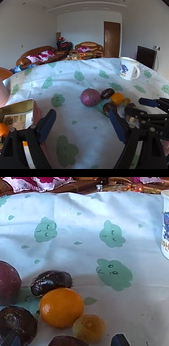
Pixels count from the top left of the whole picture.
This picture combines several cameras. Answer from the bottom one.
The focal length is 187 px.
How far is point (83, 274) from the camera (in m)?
0.23
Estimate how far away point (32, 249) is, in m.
0.29
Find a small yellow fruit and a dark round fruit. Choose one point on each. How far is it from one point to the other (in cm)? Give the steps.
Small yellow fruit: at (89, 328), depth ≈ 14.8 cm
Dark round fruit: at (15, 326), depth ≈ 15.3 cm
Offset in the image plane ≈ 6.2 cm
Depth offset = 15.3 - 14.8 = 0.5 cm
Distance = √(offset in the image plane² + depth offset²) = √(6.2² + 0.5²) = 6.2 cm
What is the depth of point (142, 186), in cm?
175.6
